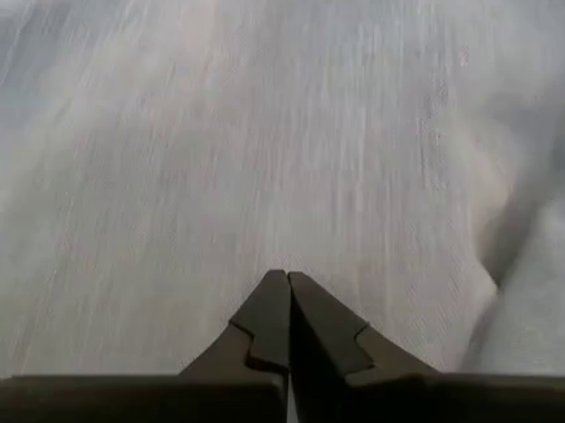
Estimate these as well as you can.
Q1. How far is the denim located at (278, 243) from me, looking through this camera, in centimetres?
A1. 12

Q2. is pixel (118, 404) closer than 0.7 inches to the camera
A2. No

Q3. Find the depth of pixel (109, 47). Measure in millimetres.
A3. 137

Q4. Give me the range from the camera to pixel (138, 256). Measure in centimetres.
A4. 12

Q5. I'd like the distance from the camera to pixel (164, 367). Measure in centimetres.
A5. 11

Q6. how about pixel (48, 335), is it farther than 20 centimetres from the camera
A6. No

